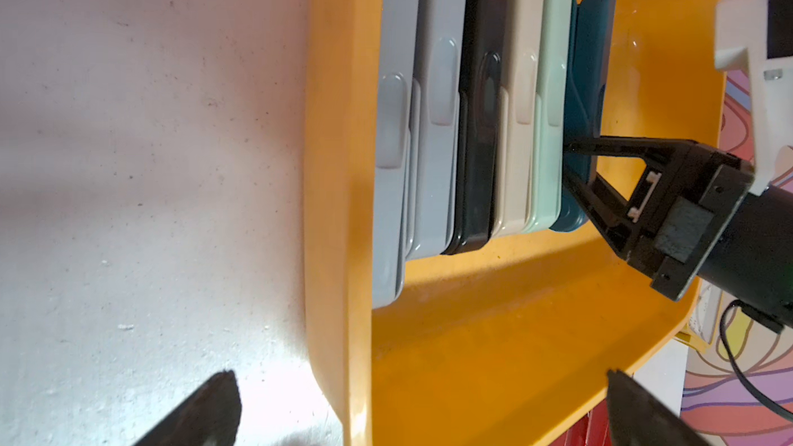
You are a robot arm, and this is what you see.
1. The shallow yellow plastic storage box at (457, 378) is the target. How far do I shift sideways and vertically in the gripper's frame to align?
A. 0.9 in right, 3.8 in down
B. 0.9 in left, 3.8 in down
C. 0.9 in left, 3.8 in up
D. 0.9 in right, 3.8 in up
A
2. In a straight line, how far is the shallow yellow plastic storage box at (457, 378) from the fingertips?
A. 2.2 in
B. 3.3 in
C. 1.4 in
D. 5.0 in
D
